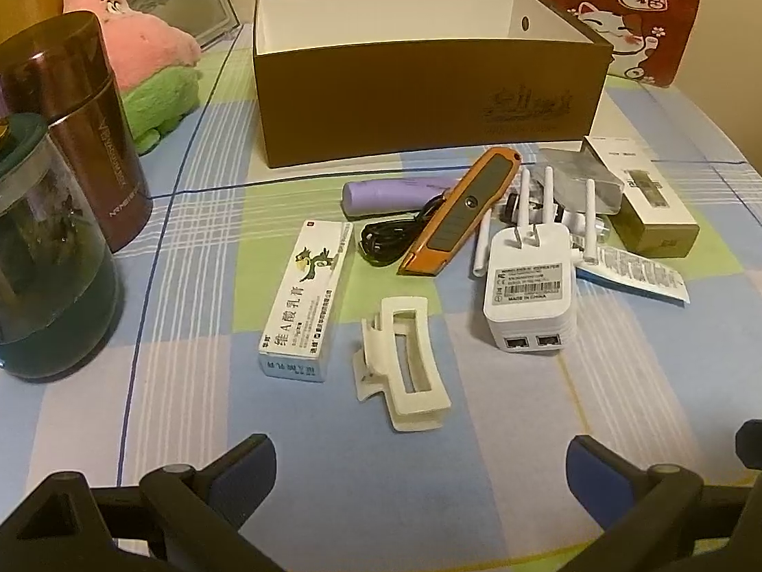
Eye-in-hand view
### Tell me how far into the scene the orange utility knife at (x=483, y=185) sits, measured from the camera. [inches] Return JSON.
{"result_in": 15.5}

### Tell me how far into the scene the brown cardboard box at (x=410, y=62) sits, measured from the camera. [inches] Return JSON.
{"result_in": 15.6}

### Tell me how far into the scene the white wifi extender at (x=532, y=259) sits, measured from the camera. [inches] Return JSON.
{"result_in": 13.2}

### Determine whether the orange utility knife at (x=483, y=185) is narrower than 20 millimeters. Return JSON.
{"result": false}

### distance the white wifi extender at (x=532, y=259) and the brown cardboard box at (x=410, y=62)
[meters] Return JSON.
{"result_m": 0.205}

